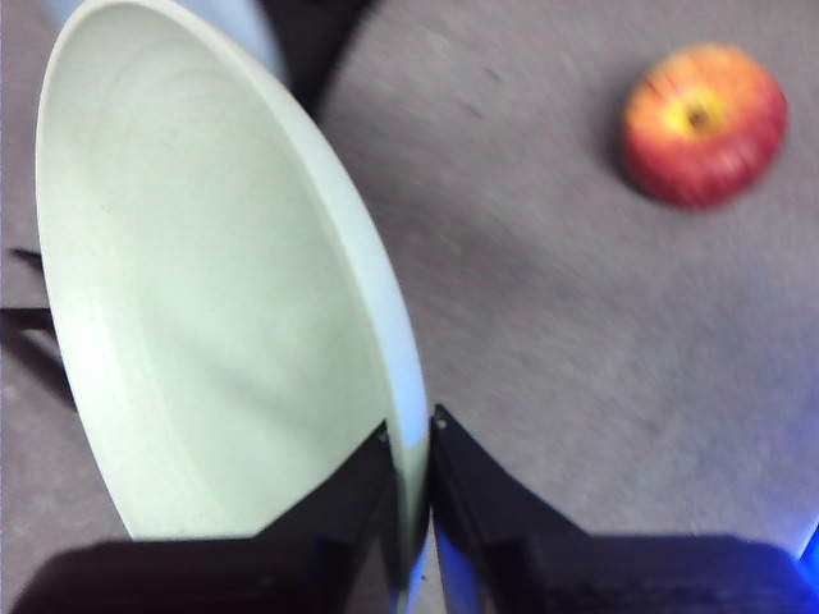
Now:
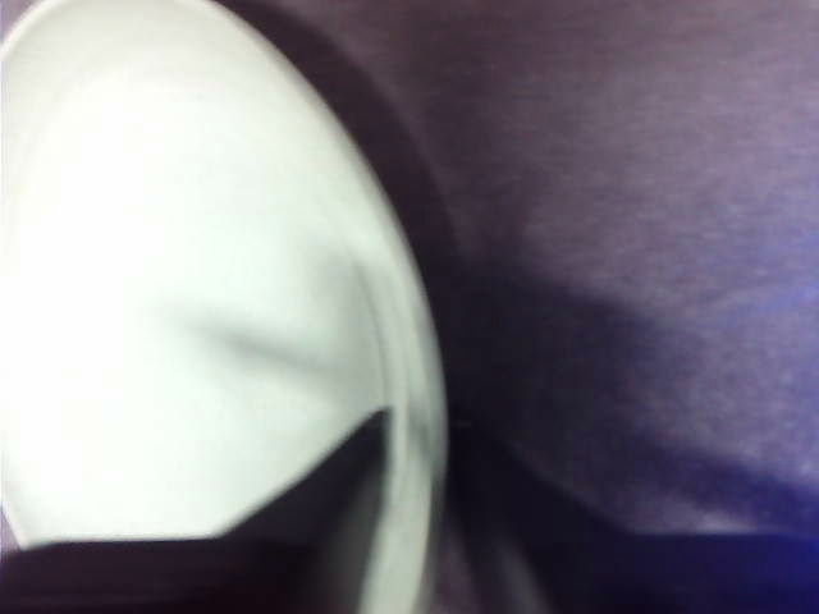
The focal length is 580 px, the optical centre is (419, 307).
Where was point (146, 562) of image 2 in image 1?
on the gripper
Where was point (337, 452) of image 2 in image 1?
on the gripper
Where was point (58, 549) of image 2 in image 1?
on the gripper
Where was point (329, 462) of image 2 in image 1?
on the gripper
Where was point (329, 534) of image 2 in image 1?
on the gripper
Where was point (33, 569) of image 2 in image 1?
on the gripper
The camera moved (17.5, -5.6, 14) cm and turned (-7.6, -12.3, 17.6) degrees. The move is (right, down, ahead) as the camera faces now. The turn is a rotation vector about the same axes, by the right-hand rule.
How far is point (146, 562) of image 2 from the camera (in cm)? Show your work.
Same point in image 1: it moves with the camera, so can't triangulate
Estimated depth ≈ 5.5 cm
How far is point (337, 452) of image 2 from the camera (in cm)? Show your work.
Same point in image 1: it moves with the camera, so can't triangulate
Estimated depth ≈ 10.7 cm
